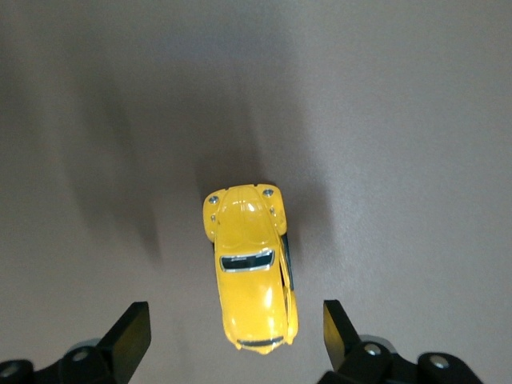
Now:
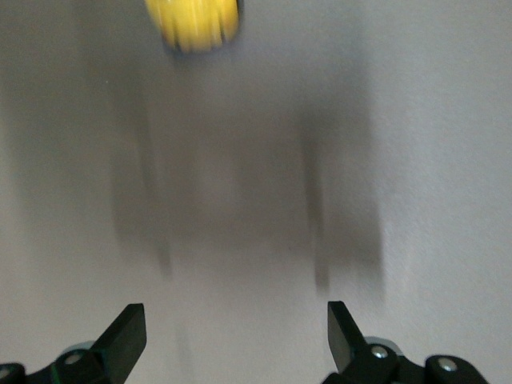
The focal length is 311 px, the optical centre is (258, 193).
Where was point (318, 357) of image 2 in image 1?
out of view
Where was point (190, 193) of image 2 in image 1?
out of view
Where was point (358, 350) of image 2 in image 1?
on the gripper
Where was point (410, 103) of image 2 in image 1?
out of view
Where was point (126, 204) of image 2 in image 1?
out of view
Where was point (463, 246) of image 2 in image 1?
out of view
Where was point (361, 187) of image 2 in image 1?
out of view
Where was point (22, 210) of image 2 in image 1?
out of view
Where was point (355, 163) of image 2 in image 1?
out of view
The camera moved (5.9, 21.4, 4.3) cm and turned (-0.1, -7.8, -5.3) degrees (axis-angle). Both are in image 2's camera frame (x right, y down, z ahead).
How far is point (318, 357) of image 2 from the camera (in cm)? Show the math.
In image 1: out of view, so can't triangulate
Depth ≈ 18.2 cm
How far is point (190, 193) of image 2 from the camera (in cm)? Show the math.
In image 1: out of view, so can't triangulate
Depth ≈ 17.9 cm
